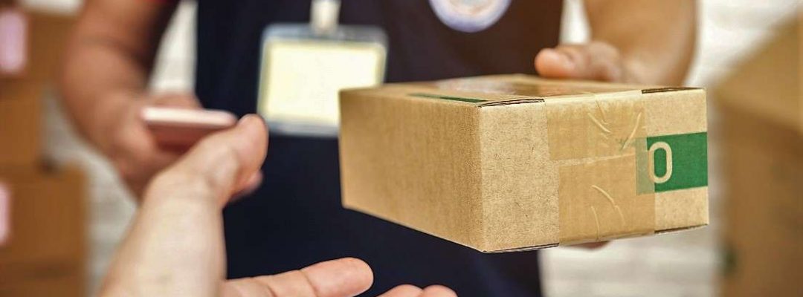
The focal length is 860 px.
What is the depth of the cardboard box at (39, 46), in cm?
198.7
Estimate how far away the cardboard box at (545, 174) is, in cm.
48.9
